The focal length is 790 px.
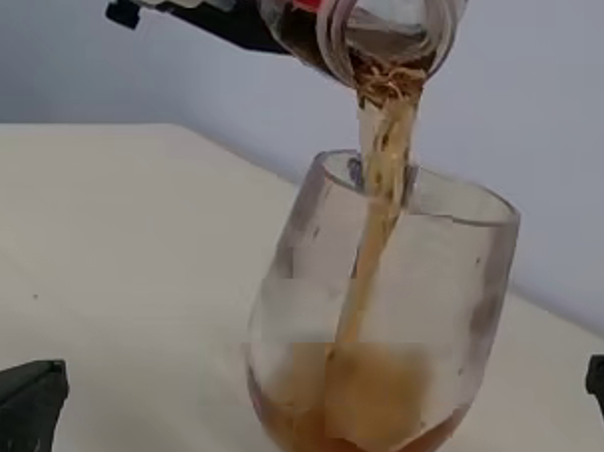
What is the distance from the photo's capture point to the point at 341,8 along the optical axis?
0.214m

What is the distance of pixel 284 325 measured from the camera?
0.218 m

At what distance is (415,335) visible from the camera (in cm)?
20.5

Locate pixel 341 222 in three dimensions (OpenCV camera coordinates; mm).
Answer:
(10, -1, 203)

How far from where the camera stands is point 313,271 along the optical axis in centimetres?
21.0

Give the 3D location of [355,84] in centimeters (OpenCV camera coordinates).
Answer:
(1.5, -3.9, 22.5)

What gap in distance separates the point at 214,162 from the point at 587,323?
0.418 metres

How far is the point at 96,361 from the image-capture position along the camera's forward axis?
1.392 ft

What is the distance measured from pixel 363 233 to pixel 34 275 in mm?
361

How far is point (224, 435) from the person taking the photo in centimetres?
38.8

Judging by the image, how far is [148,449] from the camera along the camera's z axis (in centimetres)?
36.2

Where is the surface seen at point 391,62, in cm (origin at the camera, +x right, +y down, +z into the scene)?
(2.4, -4.4, 22.1)

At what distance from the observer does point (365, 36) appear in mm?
217

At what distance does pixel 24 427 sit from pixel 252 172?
79.7cm

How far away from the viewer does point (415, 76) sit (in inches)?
8.86
